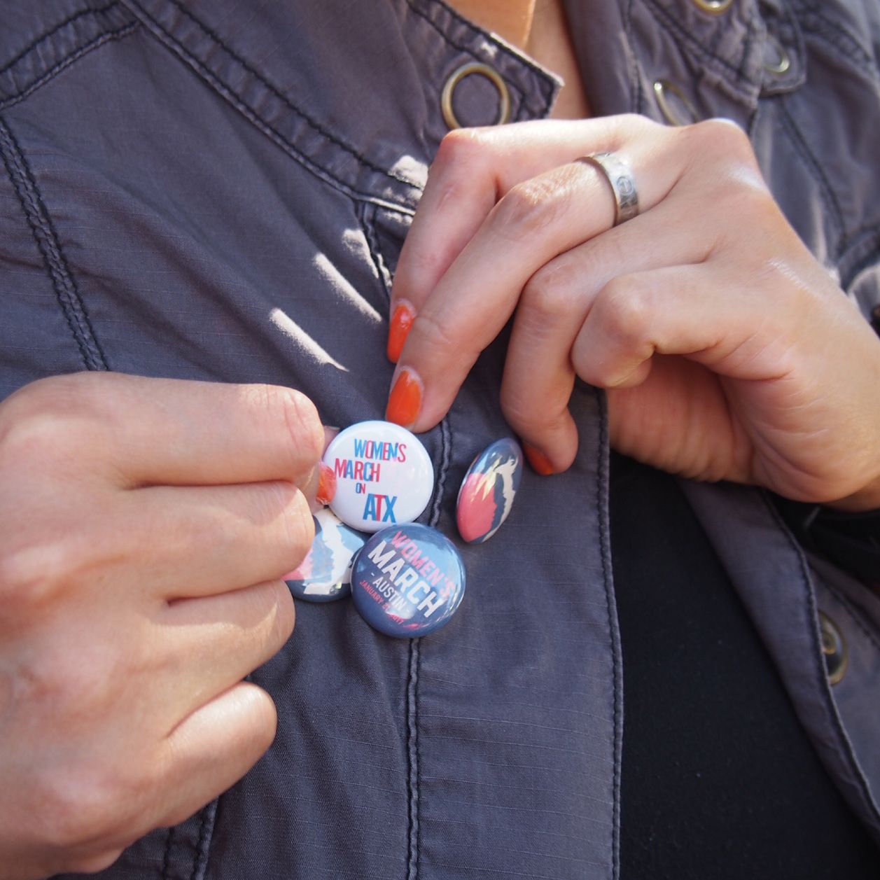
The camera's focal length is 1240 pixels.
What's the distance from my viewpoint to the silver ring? 34.0 centimeters
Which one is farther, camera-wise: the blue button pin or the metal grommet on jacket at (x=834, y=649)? the metal grommet on jacket
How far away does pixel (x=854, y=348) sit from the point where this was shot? 35.8 centimeters
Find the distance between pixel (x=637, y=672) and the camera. 37.3 centimeters
